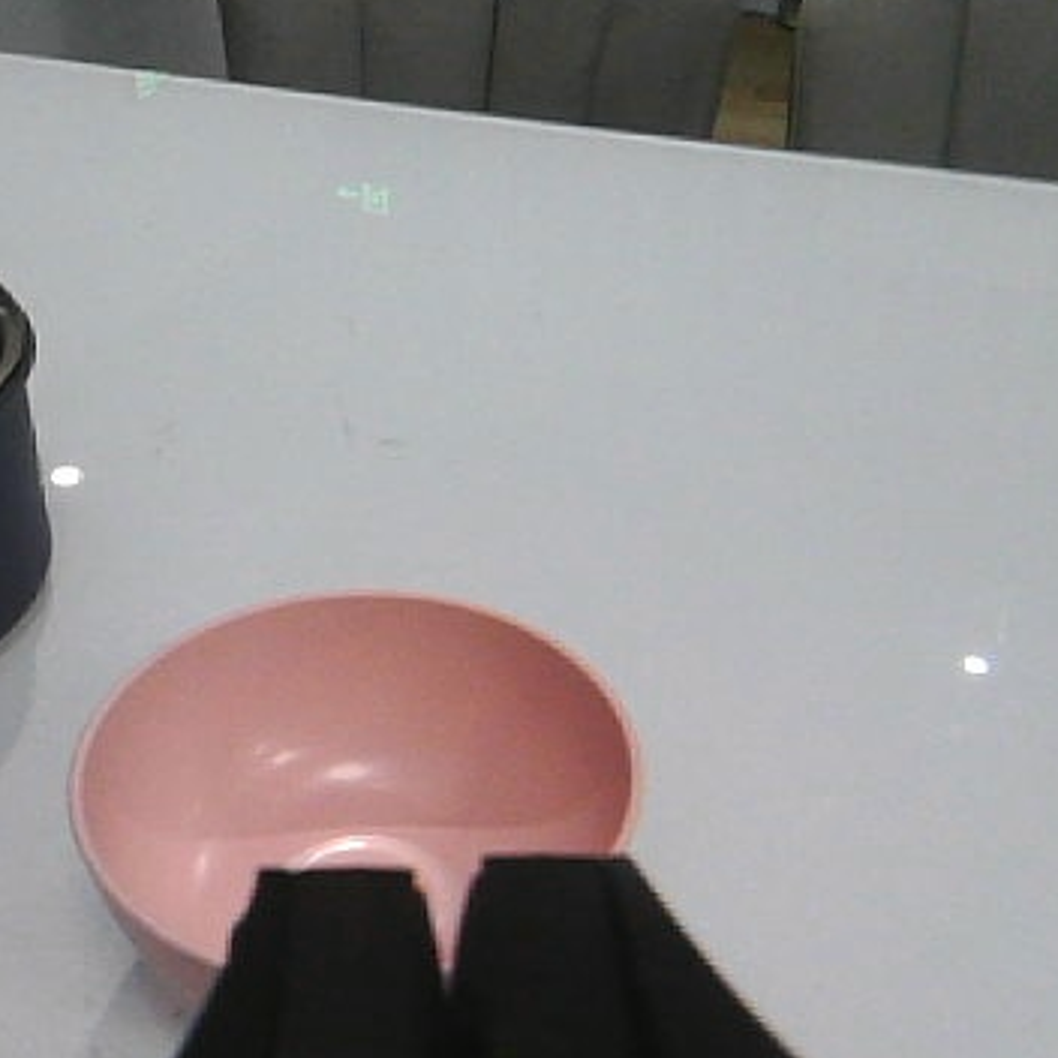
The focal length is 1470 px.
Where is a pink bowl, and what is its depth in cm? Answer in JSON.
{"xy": [398, 731], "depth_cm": 40.9}
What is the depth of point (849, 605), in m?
0.500
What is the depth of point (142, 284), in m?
0.721
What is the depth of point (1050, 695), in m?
0.461
